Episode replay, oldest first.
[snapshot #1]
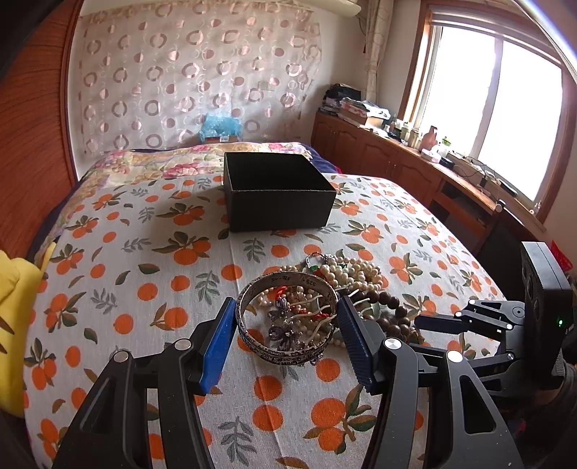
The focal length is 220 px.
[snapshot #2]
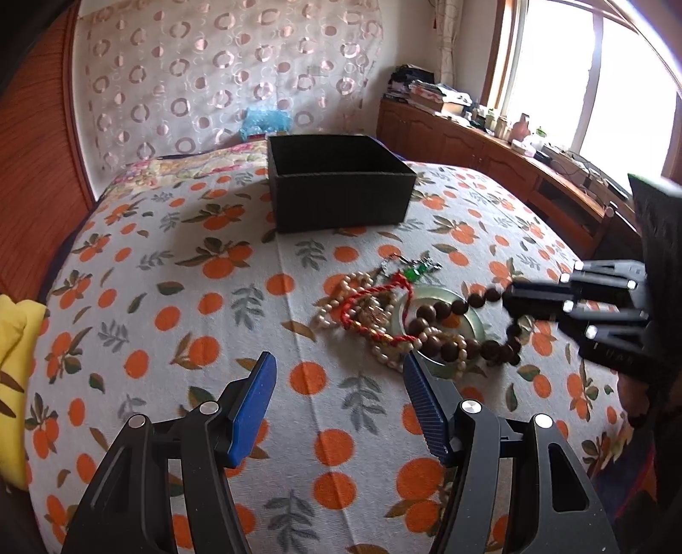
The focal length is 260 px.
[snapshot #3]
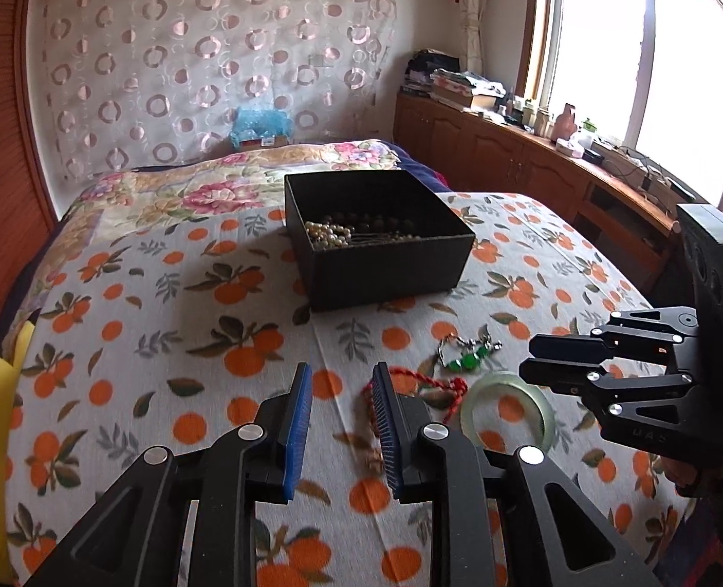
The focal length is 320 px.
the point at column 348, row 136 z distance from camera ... 2.00 metres
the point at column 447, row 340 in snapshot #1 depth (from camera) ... 0.19 metres
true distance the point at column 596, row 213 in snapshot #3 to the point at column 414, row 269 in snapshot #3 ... 1.25 metres
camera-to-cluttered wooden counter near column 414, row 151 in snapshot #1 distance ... 1.29 metres
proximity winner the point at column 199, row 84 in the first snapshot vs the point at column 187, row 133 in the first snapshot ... the point at column 199, row 84 in the first snapshot
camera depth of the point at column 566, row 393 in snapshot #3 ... 0.15 metres
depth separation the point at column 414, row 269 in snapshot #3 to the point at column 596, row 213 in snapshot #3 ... 0.78 metres
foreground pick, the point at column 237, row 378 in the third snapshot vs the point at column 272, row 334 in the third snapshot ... the point at column 237, row 378 in the third snapshot
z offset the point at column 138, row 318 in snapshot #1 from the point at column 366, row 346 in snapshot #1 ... 0.08 metres
